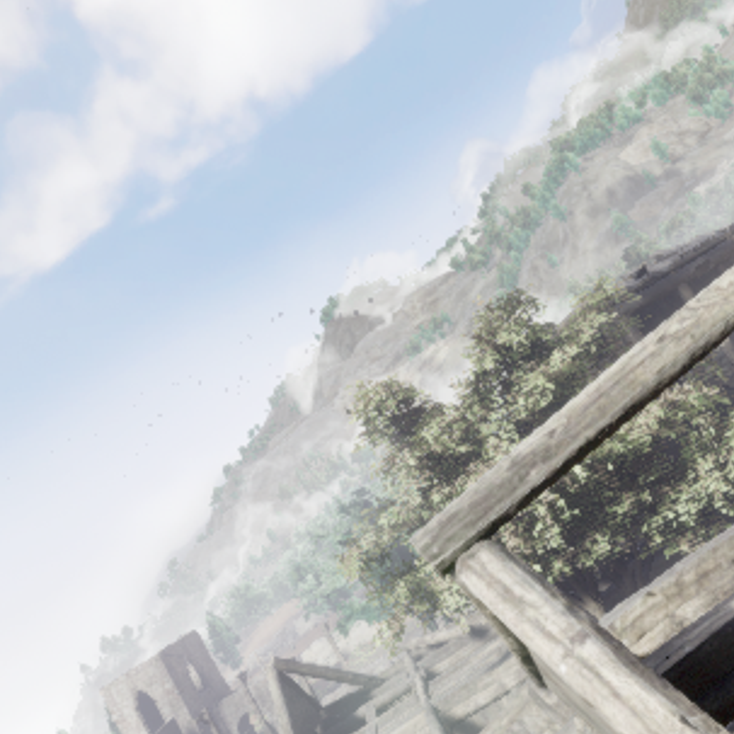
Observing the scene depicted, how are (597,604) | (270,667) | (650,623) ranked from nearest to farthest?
(650,623), (597,604), (270,667)

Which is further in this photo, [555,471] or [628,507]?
[628,507]

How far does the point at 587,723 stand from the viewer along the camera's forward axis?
833cm

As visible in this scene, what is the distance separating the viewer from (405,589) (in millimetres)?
20241

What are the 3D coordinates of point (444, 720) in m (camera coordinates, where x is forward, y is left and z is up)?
(23.56, -2.31, -10.69)

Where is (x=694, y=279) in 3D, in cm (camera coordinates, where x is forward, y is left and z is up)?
(2581, -1070, 284)

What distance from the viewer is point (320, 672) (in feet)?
95.8

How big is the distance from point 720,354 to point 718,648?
21223 mm

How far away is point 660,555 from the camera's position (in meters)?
26.2

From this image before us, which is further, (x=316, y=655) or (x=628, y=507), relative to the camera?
(x=316, y=655)

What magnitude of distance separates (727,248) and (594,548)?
13.1 m

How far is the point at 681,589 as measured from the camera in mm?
10925

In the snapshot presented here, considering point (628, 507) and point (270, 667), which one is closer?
point (628, 507)

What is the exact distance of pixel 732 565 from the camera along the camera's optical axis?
11.0m

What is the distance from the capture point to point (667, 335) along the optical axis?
6.86 meters

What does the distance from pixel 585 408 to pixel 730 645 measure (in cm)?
363

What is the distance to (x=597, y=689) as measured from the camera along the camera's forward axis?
501cm

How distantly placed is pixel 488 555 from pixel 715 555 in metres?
6.09

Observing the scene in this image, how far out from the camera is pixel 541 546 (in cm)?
1750

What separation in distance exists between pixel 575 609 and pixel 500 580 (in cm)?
67

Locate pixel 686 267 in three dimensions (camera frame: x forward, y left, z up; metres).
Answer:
(25.82, -10.47, 3.24)

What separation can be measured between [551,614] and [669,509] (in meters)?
13.3

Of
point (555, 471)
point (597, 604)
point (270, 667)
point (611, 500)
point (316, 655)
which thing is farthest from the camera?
point (316, 655)
